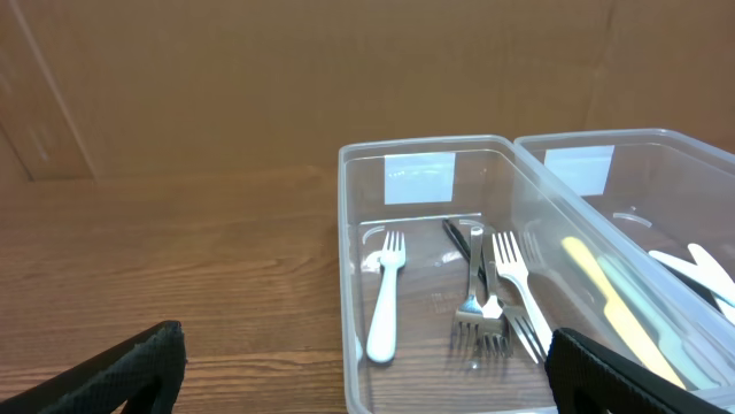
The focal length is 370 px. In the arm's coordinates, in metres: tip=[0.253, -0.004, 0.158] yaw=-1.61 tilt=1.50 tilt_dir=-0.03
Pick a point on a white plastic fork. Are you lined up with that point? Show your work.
White plastic fork: at (381, 337)
Going straight down, the gripper lands: below the picture
Error right in the picture ~ 0.005 m
Error up in the picture ~ 0.138 m
Picture right, in the arm's axes = (cos(yaw), sin(yaw)) = (cos(-1.61), sin(-1.61)) = (-0.039, -0.999)
Picture up, in the arm's axes = (-sin(yaw), cos(yaw)) = (0.999, -0.039)
Move = error right * picture right + error up * picture up = 0.005 * (-0.039, -0.999) + 0.138 * (0.999, -0.039) = (0.138, -0.010) m
Target = tip + move = (0.253, -0.004) + (0.138, -0.010) = (0.391, -0.014) m
Length of the move = sqrt(0.138**2 + (-0.010)**2) = 0.138 m
Lined up (within 0.02 m)? 0.138 >= 0.02, so no
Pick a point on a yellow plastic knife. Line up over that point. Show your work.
Yellow plastic knife: at (626, 326)
Going straight down, the gripper lands: below the picture
Error right in the picture ~ 0.200 m
Error up in the picture ~ 0.145 m
Picture right, in the arm's axes = (cos(yaw), sin(yaw)) = (cos(-1.61), sin(-1.61)) = (-0.039, -0.999)
Picture up, in the arm's axes = (-sin(yaw), cos(yaw)) = (0.999, -0.039)
Move = error right * picture right + error up * picture up = 0.200 * (-0.039, -0.999) + 0.145 * (0.999, -0.039) = (0.137, -0.205) m
Target = tip + move = (0.253, -0.004) + (0.137, -0.205) = (0.390, -0.209) m
Length of the move = sqrt(0.137**2 + (-0.205)**2) = 0.247 m
Lined up before the move (within 0.02 m)? 0.247 >= 0.02, so no
